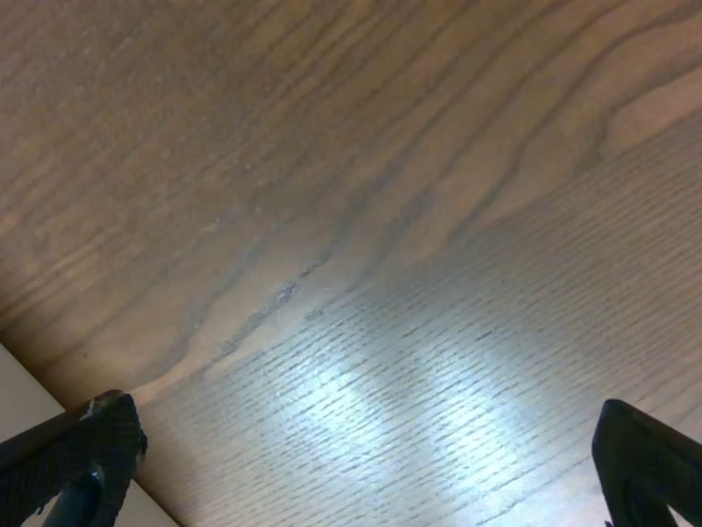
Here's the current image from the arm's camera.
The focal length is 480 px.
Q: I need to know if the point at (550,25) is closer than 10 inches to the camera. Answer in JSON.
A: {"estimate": true}
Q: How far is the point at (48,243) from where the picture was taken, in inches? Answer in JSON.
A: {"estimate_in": 9.0}
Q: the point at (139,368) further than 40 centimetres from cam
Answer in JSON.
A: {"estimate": false}
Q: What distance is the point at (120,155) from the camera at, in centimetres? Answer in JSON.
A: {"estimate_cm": 21.6}
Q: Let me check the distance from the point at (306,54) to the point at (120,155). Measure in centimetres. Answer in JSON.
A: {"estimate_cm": 9.5}
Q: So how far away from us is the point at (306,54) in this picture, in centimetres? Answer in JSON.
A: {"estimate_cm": 20.0}
